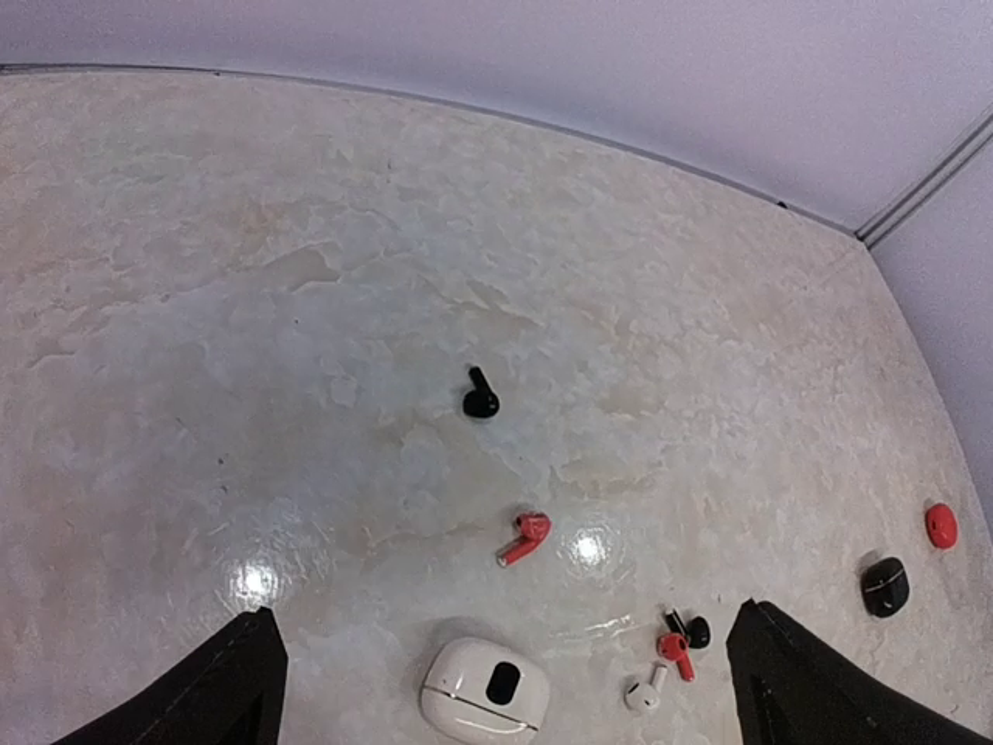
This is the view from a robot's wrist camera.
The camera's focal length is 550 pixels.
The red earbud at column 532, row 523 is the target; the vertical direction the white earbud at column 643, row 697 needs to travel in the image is up.
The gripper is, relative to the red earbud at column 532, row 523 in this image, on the left.
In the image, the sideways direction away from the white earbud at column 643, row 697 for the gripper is left.
